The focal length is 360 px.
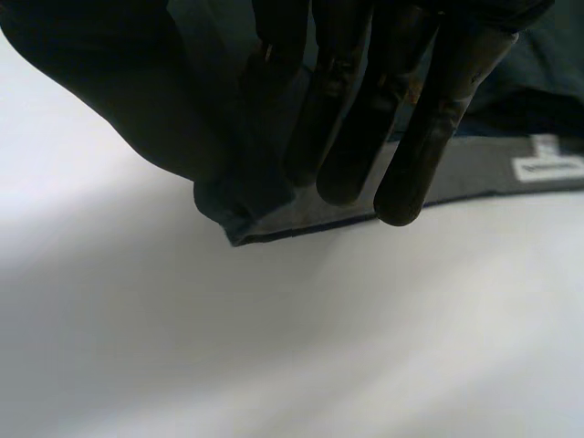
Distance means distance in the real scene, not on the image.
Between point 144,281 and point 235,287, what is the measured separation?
0.088 metres

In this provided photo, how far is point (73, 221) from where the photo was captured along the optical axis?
1.148ft

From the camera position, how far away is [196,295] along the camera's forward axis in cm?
34.6

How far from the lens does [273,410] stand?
0.330 m

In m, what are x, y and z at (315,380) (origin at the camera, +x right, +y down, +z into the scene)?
(0.025, 0.154, 0.337)

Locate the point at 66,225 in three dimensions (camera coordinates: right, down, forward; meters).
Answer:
(-0.217, 0.010, 0.348)

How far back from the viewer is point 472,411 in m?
0.341

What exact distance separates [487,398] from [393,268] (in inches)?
5.99

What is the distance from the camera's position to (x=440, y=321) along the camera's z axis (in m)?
0.357

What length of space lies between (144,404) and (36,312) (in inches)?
5.16

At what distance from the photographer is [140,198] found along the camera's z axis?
36.0 cm

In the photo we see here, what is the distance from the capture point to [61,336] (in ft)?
1.074

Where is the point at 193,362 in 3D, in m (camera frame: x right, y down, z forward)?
(-0.088, 0.137, 0.333)

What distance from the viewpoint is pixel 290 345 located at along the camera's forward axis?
0.343 meters

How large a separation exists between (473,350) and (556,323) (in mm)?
94

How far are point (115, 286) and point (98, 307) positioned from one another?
0.077 feet

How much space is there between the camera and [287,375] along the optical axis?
1.105ft

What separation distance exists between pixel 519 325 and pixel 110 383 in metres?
0.400
